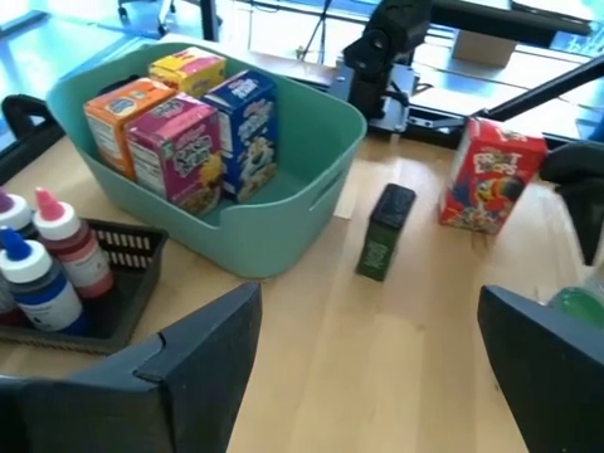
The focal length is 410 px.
**Cutting the print down the middle and keeping only the left piece, would you still have most of the white cap seen at x=20, y=271?**
yes

**In which direction, left or right, would the white cap seen at x=20, y=271 travel across the frame if it were brought toward the middle?**
right

**Sweeping sideways from the photo's centre, which direction gets you to the black tray seen at x=132, y=243 before you hit the edge, left or right?**
left

**Rotating the image by a half turn, which half holds the black tray seen at x=132, y=243, right or left?**
right

